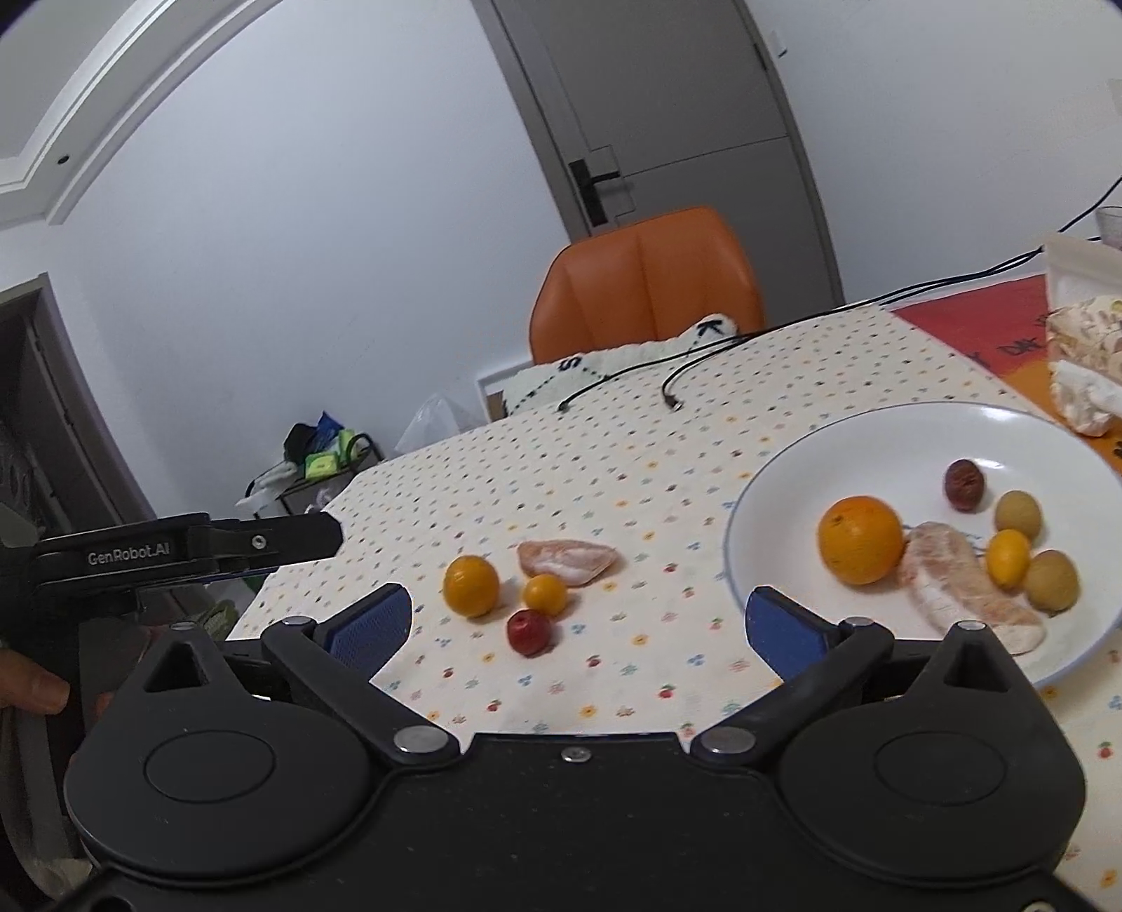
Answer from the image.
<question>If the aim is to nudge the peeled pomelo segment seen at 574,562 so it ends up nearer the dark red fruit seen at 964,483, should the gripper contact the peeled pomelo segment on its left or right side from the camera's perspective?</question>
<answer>left</answer>
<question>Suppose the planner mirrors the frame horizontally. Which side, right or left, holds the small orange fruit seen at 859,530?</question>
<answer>left</answer>
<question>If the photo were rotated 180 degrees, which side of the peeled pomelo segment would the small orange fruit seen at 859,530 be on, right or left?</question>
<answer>left</answer>
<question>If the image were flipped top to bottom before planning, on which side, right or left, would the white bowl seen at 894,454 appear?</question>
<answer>right</answer>
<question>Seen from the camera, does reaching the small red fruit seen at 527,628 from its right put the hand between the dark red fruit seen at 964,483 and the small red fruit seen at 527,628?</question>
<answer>yes</answer>
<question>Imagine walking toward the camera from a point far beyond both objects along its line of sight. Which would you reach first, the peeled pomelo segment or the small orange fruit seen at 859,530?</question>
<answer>the peeled pomelo segment</answer>
